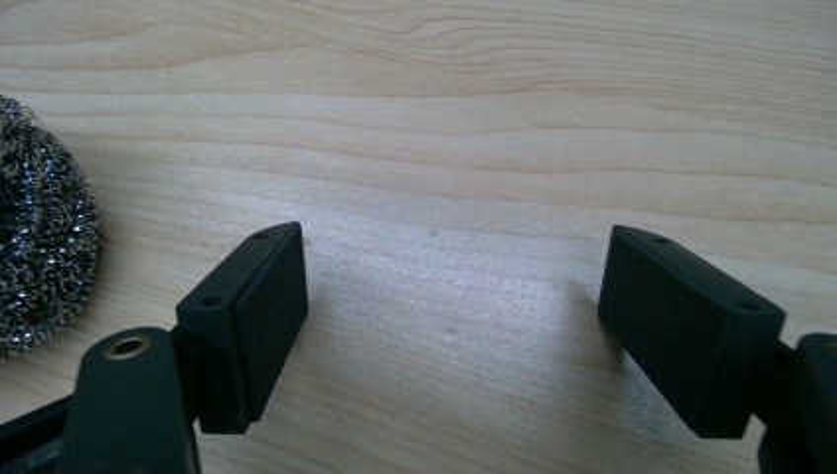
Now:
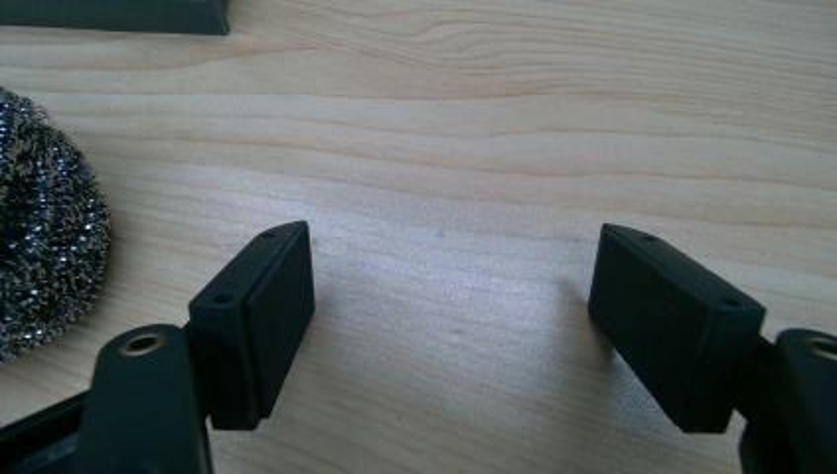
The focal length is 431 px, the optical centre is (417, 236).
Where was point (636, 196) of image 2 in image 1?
[630, 193]
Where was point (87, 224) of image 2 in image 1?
[76, 225]
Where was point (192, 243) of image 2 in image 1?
[183, 244]
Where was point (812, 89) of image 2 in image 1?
[807, 84]
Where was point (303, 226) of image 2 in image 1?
[295, 226]
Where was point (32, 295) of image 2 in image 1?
[20, 298]
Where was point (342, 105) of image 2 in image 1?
[334, 103]
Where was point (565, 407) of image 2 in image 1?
[559, 406]
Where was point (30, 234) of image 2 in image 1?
[17, 236]
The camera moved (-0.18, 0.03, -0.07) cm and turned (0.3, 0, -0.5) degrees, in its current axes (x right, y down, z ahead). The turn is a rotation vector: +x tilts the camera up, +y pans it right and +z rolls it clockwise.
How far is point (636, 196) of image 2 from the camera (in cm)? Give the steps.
Match in image 1: (630, 193)
Lens distortion: small
Corrected for the turn = (630, 193) rotated by (-0.3, 0, 0.5) degrees = (630, 197)
Shift in x = 630 − 636 = -6 px, too small to triangulate
Estimated depth ≈ 12.2 cm
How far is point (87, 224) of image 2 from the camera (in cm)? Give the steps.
Match in image 1: (76, 225)
Lens distortion: small
Corrected for the turn = (76, 225) rotated by (-0.3, 0, 0.5) degrees = (76, 224)
Shift in x = 76 − 87 = -11 px
Pixels from centre = 76 − 417 = -341 px
Depth = (focal length × move right − pixels from centre × move ahead) / shift = (431 × (-0.18) − (-341) × (-0.07)) / (-11) = (-77.58 − 23.87) / (-11) = -101.45 / (-11) = 9.2 cm
